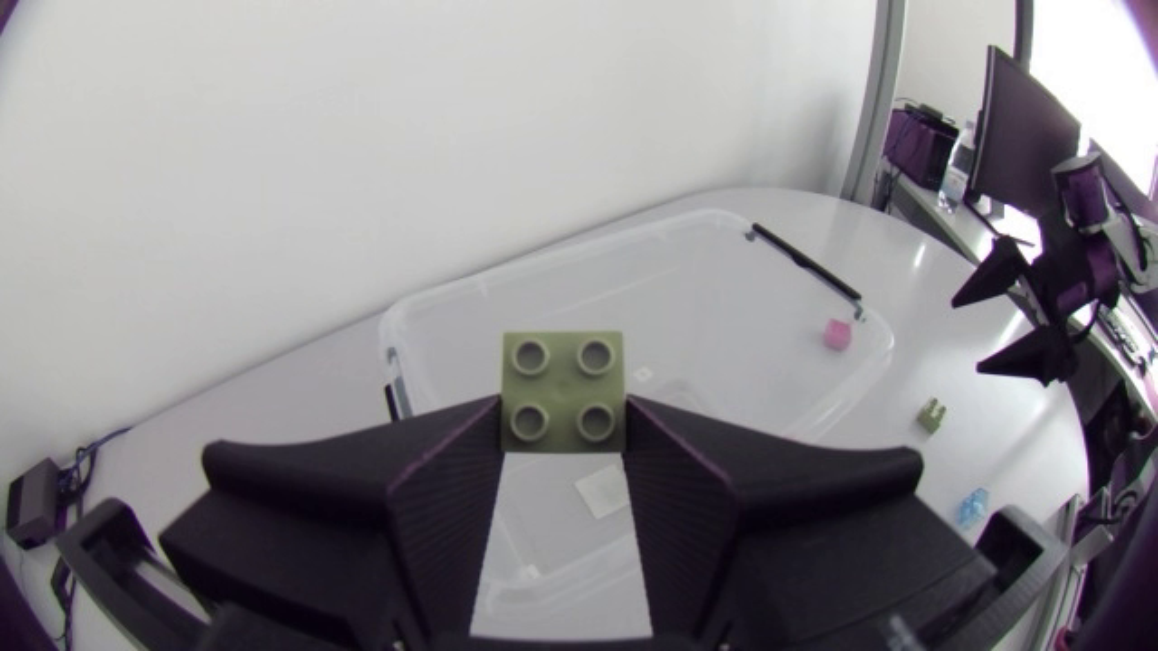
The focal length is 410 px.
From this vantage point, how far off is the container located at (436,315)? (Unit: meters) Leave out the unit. 0.245
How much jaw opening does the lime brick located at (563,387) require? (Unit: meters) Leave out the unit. 0.030
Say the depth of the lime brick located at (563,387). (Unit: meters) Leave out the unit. 0.098
